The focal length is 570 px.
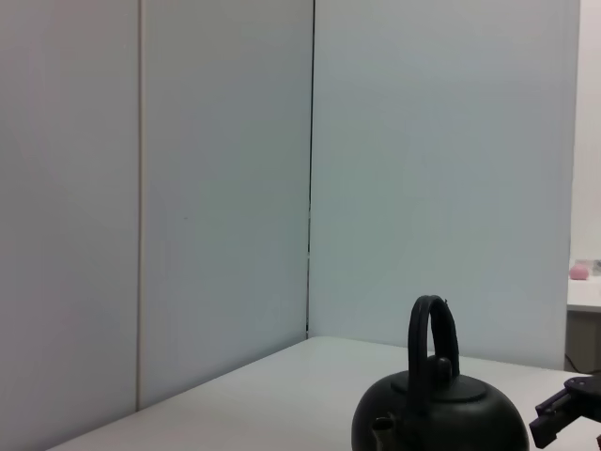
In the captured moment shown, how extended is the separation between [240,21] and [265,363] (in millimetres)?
474

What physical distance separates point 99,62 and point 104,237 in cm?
17.2

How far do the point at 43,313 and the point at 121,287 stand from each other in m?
0.093

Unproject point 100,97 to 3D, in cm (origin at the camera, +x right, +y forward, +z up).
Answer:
(-19.0, 56.7, 12.9)

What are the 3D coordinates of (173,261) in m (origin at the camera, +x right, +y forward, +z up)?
(-0.142, 0.671, -0.040)

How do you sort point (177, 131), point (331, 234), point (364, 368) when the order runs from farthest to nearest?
point (331, 234) → point (364, 368) → point (177, 131)

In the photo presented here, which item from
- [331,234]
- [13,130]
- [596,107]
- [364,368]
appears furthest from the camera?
[596,107]

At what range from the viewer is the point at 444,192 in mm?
877

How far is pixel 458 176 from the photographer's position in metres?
0.867

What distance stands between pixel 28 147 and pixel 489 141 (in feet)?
2.048

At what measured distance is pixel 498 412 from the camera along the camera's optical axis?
0.412 m

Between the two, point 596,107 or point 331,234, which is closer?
point 331,234

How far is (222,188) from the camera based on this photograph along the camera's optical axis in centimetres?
74.8

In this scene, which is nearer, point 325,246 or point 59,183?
point 59,183

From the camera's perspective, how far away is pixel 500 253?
845 mm

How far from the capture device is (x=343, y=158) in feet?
3.113

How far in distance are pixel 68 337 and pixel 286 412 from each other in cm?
24.2

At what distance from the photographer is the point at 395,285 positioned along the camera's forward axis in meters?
0.916

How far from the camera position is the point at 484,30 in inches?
33.15

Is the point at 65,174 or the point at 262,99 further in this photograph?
the point at 262,99

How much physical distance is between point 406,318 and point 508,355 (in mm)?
157

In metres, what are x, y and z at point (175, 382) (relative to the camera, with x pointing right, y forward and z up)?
(-0.142, 0.684, -0.185)

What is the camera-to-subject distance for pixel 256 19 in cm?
80.7
